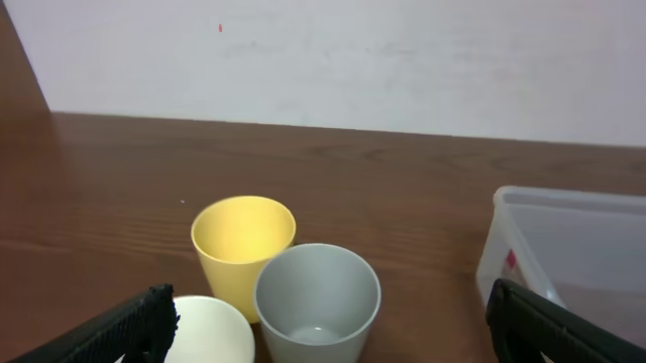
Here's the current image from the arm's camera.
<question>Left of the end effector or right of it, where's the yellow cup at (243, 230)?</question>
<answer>Left</answer>
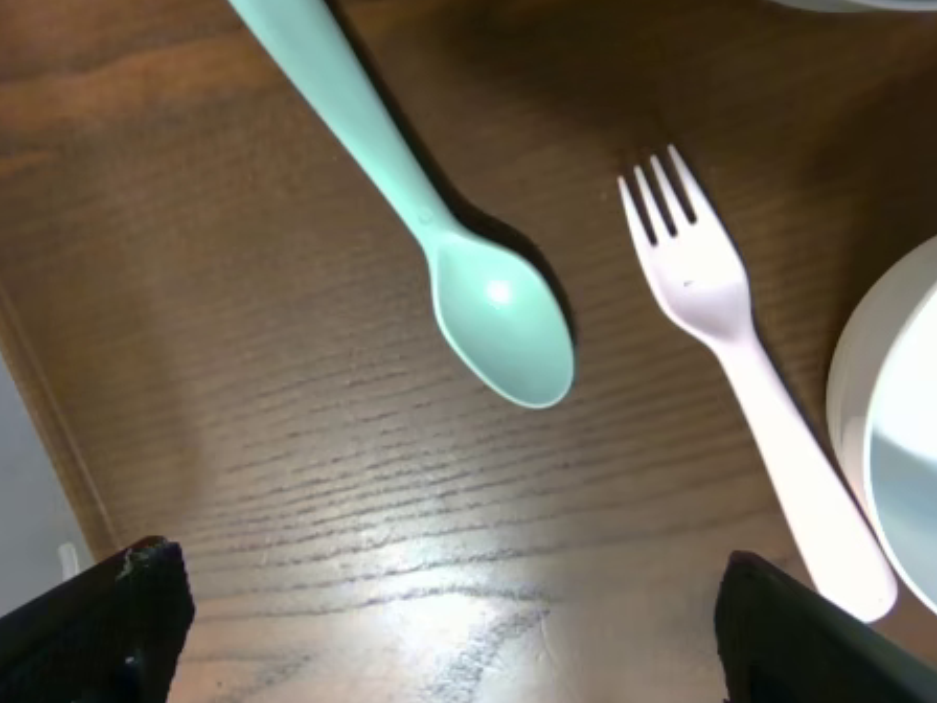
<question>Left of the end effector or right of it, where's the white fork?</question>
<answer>Right</answer>
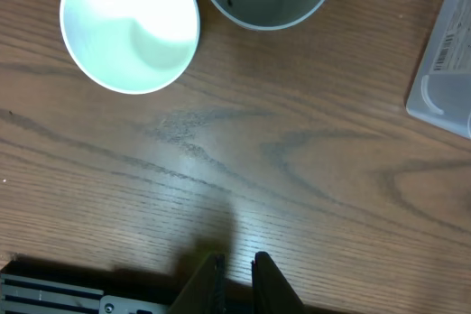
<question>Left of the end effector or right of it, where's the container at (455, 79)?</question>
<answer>Right</answer>
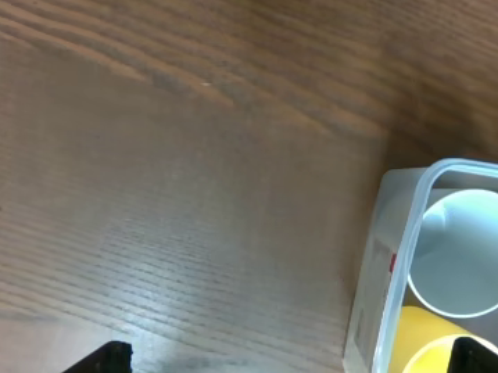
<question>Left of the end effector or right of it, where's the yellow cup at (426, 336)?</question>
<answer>Right</answer>
